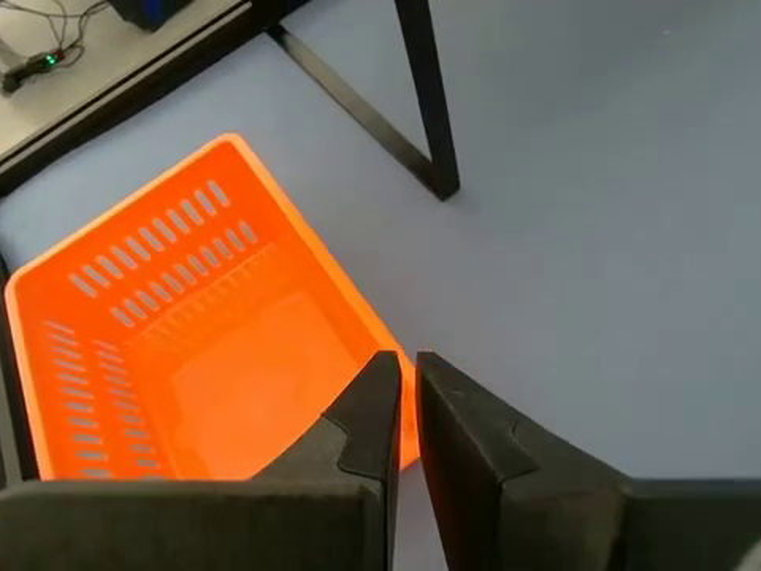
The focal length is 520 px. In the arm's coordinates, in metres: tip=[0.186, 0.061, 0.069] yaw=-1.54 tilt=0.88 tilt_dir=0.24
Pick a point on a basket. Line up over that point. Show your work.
Basket: pixel (200, 330)
Spot straight below the gripper: (445, 456)
Gap right in the picture ~ -0.107 m
Gap up in the picture ~ 0.061 m
Picture right, in the arm's axes = (cos(yaw), sin(yaw)) = (cos(-1.54), sin(-1.54)) = (0.031, -1.000)
Picture up, in the arm's axes = (-sin(yaw), cos(yaw)) = (1.000, 0.031)
Move = gap right * picture right + gap up * picture up = -0.107 * (0.031, -1.000) + 0.061 * (1.000, 0.031) = (0.058, 0.109) m
Target = tip + move = (0.186, 0.061) + (0.058, 0.109) = (0.244, 0.170) m
Distance to move = sqrt(0.058**2 + 0.109**2) = 0.123 m
Lined up before the move (within 0.02 m)? 0.123 >= 0.02, so no
